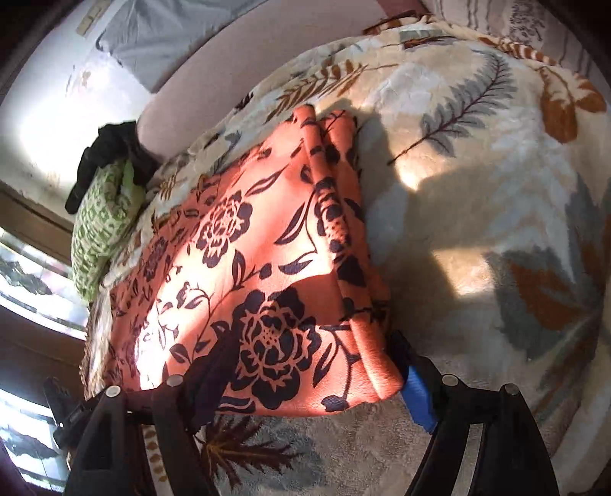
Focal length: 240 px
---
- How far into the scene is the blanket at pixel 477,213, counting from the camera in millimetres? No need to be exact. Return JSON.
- {"result_mm": 100}
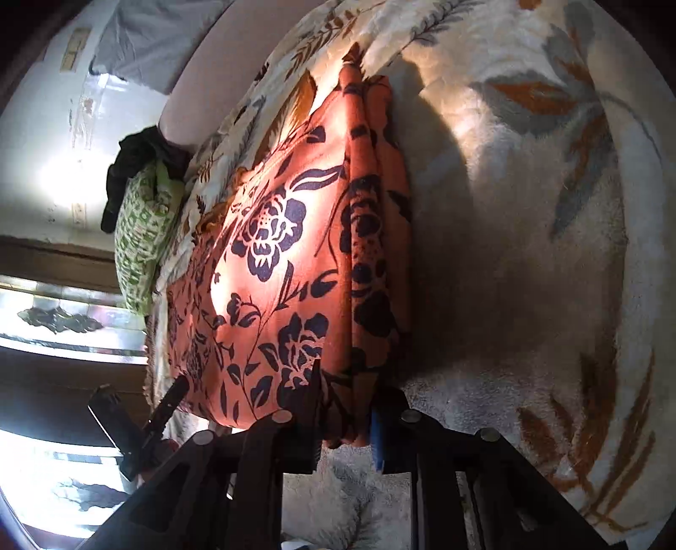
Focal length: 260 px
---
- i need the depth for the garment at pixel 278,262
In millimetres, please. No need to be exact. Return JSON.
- {"result_mm": 159}
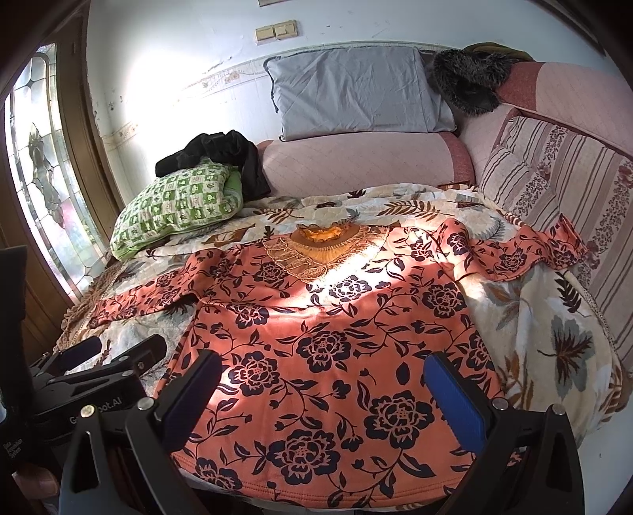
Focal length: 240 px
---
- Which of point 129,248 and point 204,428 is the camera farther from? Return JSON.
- {"result": "point 129,248"}
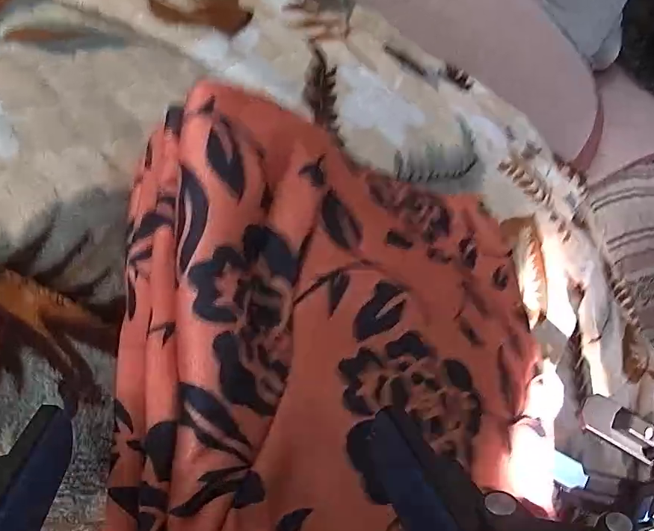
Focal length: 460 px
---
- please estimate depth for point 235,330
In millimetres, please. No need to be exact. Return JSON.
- {"result_mm": 124}
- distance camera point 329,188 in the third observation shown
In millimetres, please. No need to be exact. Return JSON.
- {"result_mm": 719}
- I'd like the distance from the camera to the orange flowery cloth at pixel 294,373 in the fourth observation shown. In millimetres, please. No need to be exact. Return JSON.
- {"result_mm": 135}
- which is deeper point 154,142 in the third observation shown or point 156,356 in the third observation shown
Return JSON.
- {"result": "point 154,142 in the third observation shown"}
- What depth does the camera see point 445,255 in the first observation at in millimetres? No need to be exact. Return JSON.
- {"result_mm": 104}
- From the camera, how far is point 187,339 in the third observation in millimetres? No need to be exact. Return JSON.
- {"result_mm": 365}
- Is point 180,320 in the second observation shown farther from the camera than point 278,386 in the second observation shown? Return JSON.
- {"result": true}
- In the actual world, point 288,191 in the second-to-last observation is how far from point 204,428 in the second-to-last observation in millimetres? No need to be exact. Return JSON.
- {"result_mm": 676}
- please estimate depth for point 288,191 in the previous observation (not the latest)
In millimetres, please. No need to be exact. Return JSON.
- {"result_mm": 730}
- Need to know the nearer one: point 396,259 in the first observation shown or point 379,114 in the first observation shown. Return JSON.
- {"result": "point 396,259 in the first observation shown"}
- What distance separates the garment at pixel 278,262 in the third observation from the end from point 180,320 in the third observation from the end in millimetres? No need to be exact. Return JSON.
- {"result_mm": 272}
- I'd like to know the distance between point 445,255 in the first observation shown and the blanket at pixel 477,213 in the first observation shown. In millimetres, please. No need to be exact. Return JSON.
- {"result_mm": 32}
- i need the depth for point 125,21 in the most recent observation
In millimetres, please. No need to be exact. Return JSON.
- {"result_mm": 218}
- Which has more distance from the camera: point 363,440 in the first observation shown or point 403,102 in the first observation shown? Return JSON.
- {"result": "point 403,102 in the first observation shown"}
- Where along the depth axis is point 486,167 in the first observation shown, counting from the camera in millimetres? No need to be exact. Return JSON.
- {"result_mm": 104}
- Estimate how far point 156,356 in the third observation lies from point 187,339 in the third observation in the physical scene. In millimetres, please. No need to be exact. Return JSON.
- {"result_mm": 265}
